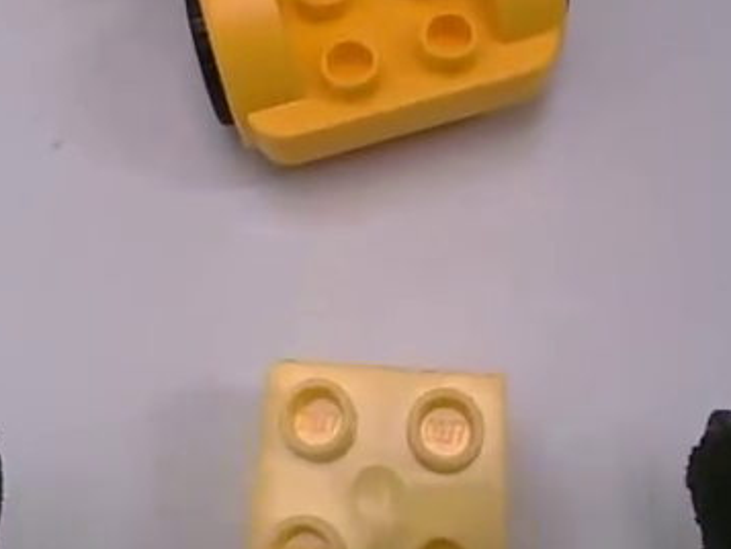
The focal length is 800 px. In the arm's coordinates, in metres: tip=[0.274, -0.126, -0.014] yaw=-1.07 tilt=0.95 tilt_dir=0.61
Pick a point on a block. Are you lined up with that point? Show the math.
Block: at (377, 509)
Spot straight below the gripper: (343, 461)
Error right in the image ≈ 0.004 m
Error up in the image ≈ -0.006 m
Image right, in the arm's axes = (cos(yaw), sin(yaw)) = (cos(-1.07), sin(-1.07)) = (0.480, -0.877)
Image up, in the arm's axes = (-sin(yaw), cos(yaw)) = (0.877, 0.480)
Move = error right × image right + error up × image up = 0.004 × (0.480, -0.877) + (-0.006) × (0.877, 0.480) = (-0.003, -0.006) m
New position = tip + move = (0.274, -0.126) + (-0.003, -0.006) = (0.271, -0.132) m
Distance to move = √((-0.003)² + (-0.006)²) = 0.007 m
Lined up (within 0.02 m)? 0.007 < 0.02, so yes
